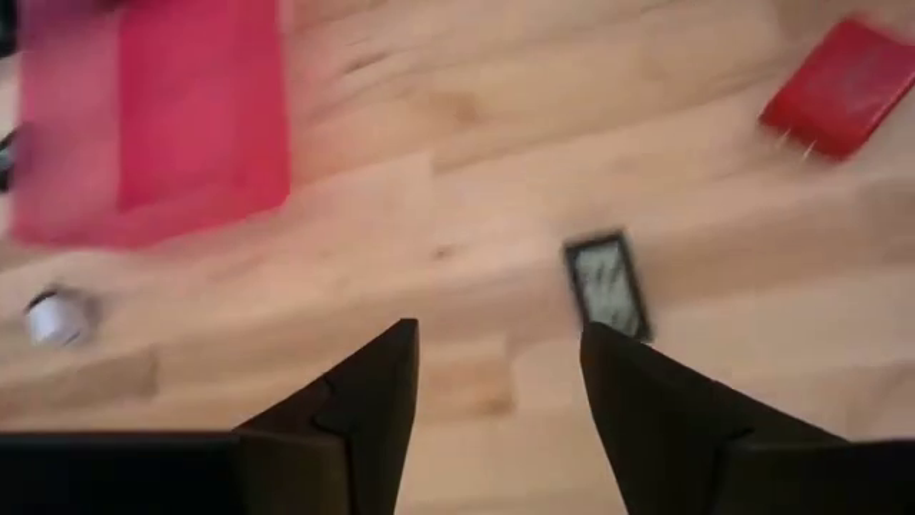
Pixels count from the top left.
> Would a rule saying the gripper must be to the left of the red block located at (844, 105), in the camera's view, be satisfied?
yes
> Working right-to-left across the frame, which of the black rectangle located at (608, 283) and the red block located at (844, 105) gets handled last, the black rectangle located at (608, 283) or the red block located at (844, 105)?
the black rectangle
